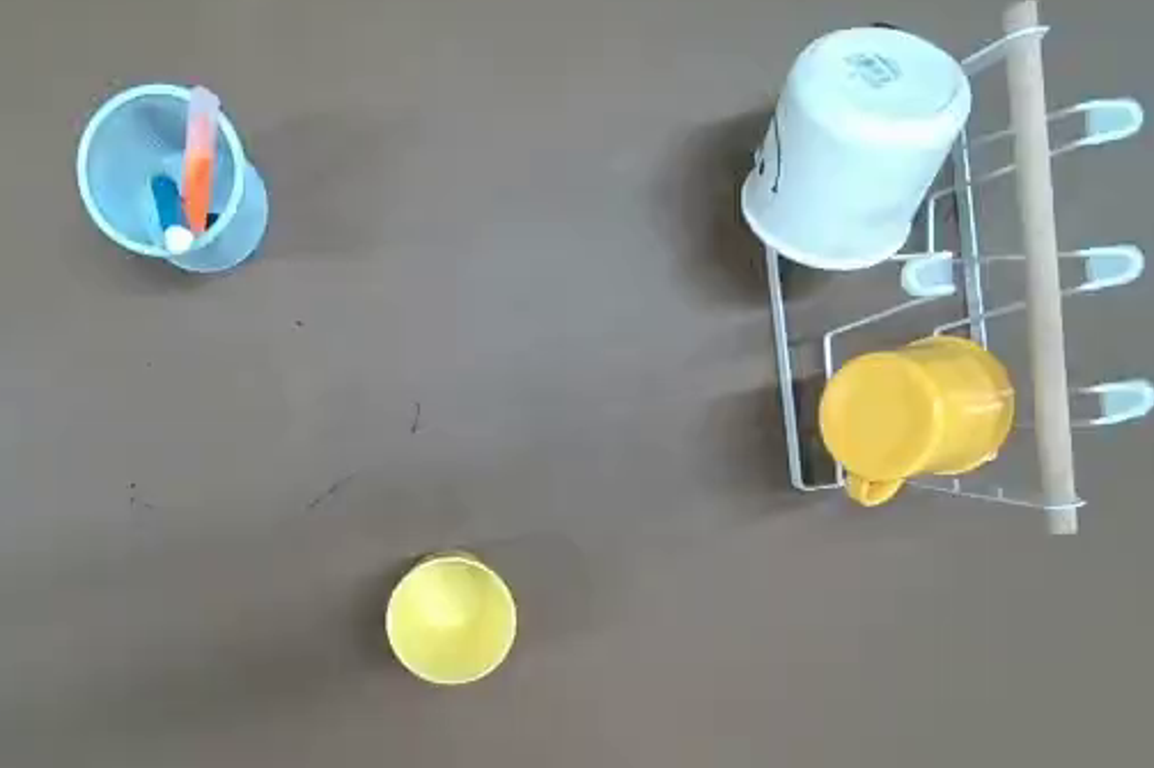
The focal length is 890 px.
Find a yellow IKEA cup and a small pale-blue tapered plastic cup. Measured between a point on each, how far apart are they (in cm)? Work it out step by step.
Yellow IKEA cup: pixel (923, 409), depth ≈ 42.7 cm
Small pale-blue tapered plastic cup: pixel (131, 140), depth ≈ 49.8 cm
Difference across the image ≈ 43.8 cm
Depth difference = 49.8 - 42.7 = 7.1 cm
Straight-line distance = √(difference across the image² + depth difference²) = √(43.8² + 7.1²) = 44.4 cm
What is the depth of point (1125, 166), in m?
0.569
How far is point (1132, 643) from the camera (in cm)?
60.5
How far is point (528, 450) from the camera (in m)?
0.589
